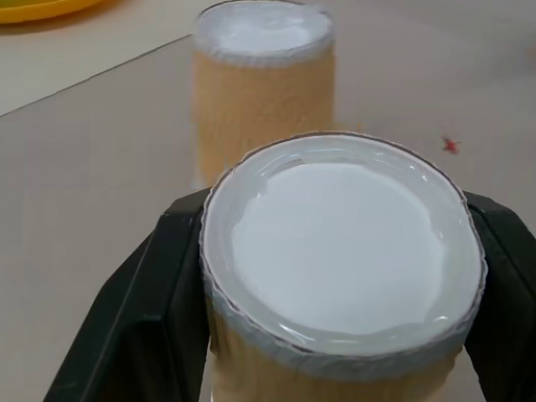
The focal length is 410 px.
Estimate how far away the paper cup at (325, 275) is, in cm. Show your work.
Real span ≈ 4.5 cm
Edge pixels: (204, 275), (484, 275)
Span in the image = 484 − 204 = 280 px
Distance = focal length × real span ÷ span in the image = 410 × 4.5 ÷ 280 = 6.6 cm
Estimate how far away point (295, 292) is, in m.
0.065
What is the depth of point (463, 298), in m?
0.063
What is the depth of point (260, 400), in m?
0.071
